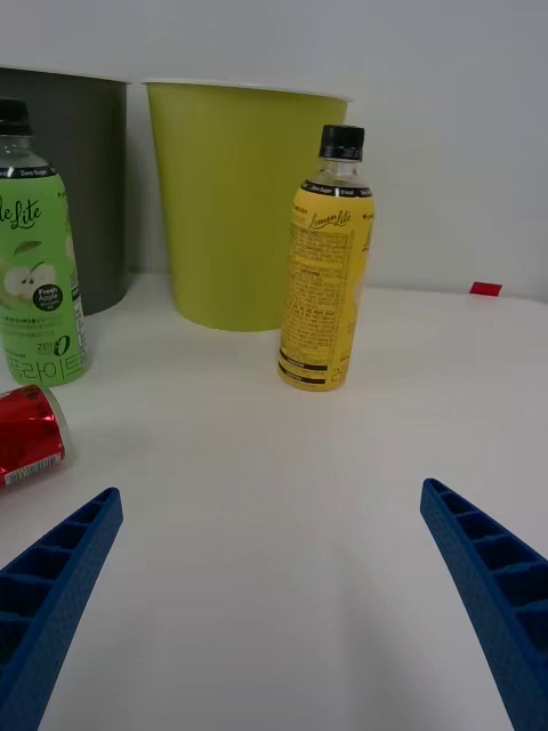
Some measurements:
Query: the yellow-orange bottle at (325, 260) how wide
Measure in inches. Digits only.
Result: 2.3
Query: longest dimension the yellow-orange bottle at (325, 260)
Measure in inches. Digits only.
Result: 8.0
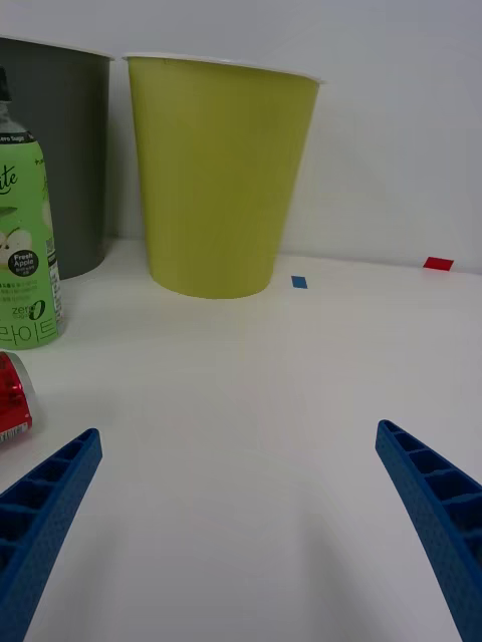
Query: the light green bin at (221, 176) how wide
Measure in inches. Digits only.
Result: 6.7
